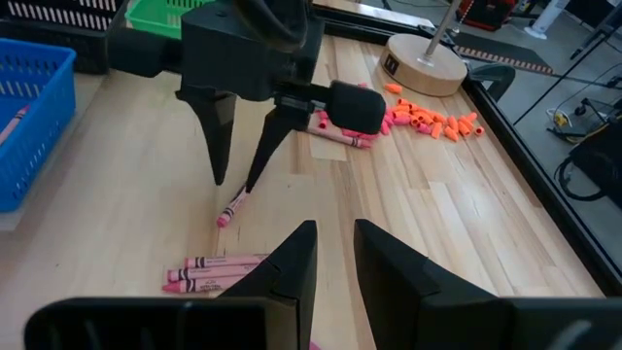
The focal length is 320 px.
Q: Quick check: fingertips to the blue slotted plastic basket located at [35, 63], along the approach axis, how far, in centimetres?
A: 20.2 cm
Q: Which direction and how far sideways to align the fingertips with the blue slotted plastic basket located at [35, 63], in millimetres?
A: 257 mm left
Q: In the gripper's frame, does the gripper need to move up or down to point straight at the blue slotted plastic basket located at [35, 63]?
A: up
